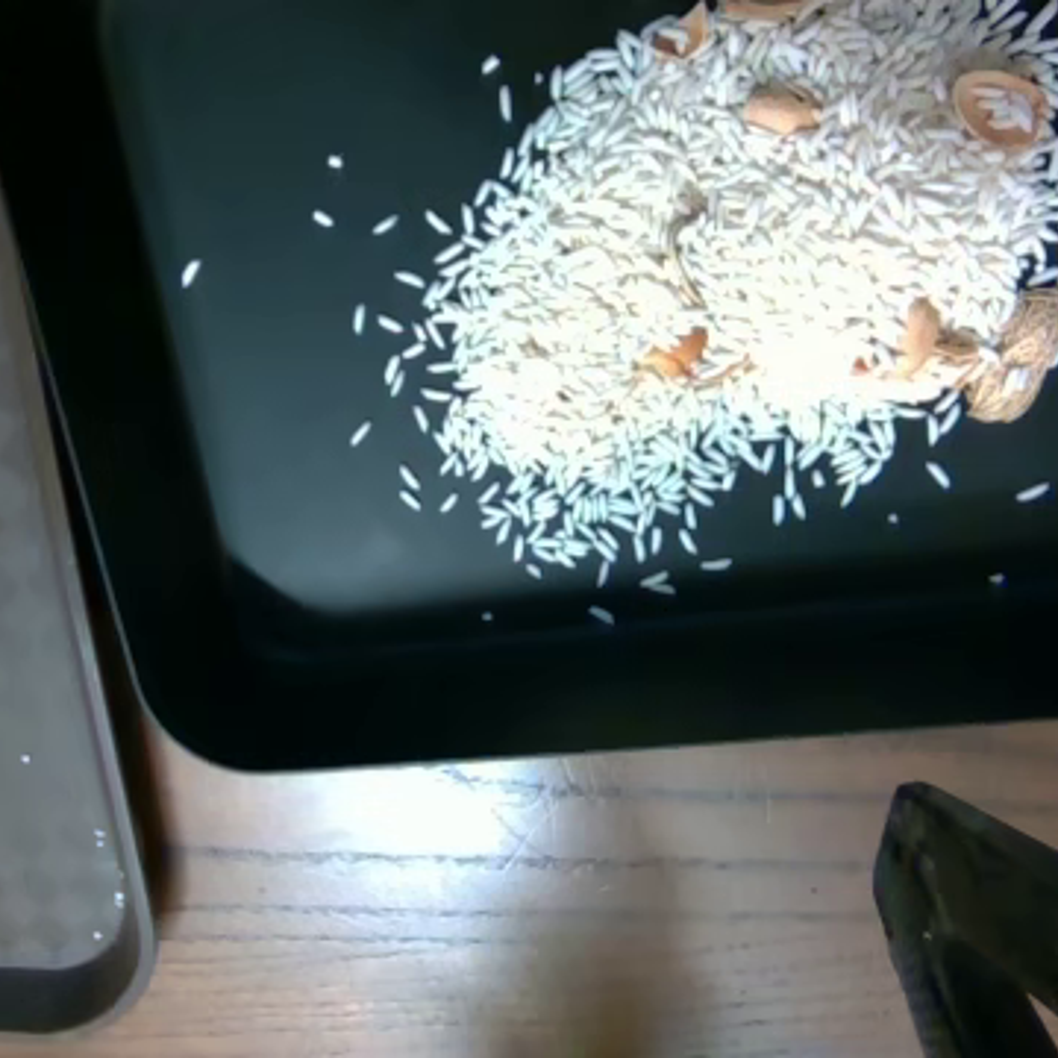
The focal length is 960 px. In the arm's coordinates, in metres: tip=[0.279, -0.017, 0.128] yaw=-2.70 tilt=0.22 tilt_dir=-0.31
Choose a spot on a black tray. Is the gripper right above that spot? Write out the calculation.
Black tray: at (171, 107)
Going straight down, the gripper lands at: (484, 511)
Gap right in the picture ≈ -0.072 m
Gap up in the picture ≈ 0.089 m
Picture right, in the arm's axes = (cos(yaw), sin(yaw)) = (cos(-2.70), sin(-2.70)) = (-0.904, -0.427)
Picture up, in the arm's axes = (-sin(yaw), cos(yaw)) = (0.427, -0.904)
Move = gap right · picture right + gap up · picture up = -0.072 · (-0.904, -0.427) + 0.089 · (0.427, -0.904) = (0.103, -0.050) m
Goal = tip + move = (0.279, -0.017) + (0.103, -0.050) = (0.382, -0.067) m
Length of the move = √(0.103² + (-0.050)²) = 0.114 m
Lined up (within 0.02 m)? 0.114 ≥ 0.02, so no
